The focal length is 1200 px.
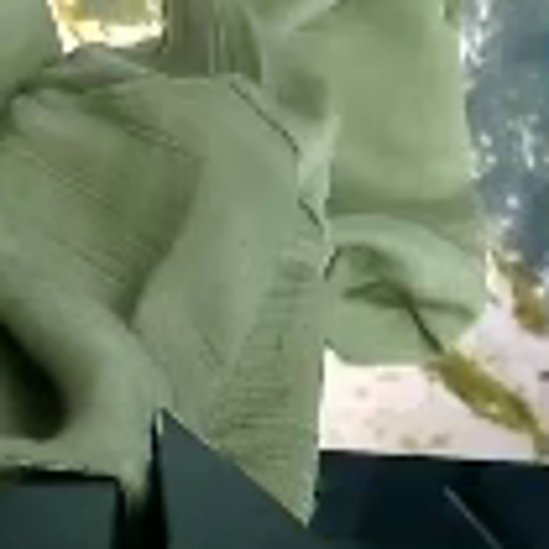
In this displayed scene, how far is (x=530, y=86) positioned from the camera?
438 mm

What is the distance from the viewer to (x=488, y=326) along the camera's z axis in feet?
1.507

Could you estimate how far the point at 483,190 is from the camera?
444 mm

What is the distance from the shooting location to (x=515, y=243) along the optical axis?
0.453 metres

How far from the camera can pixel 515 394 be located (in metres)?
0.471

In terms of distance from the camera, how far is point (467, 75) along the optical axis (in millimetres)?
431

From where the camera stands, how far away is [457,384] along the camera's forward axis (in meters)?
0.462

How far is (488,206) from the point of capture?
0.446 m
